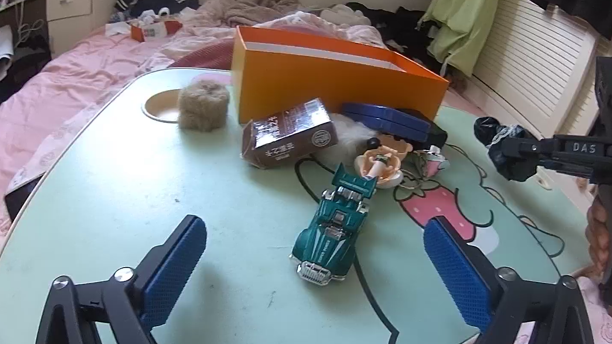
A card covers exactly one half of the image, right or left. Which half must it be if the furry brown puff is hidden?

Left

In which direction, leftward or rightward from the camera, would a sideways sweep of the furry brown puff bring it into contact with the green toy car?

Rightward

